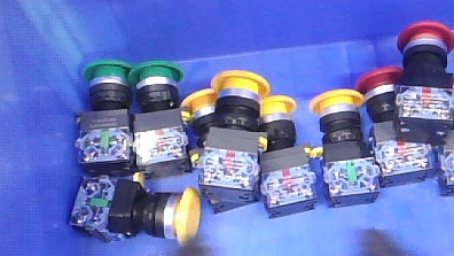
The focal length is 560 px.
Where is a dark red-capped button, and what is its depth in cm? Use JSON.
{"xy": [390, 74], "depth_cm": 38.5}
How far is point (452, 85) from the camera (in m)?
0.356
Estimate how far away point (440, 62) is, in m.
0.370
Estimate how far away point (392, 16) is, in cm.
41.3
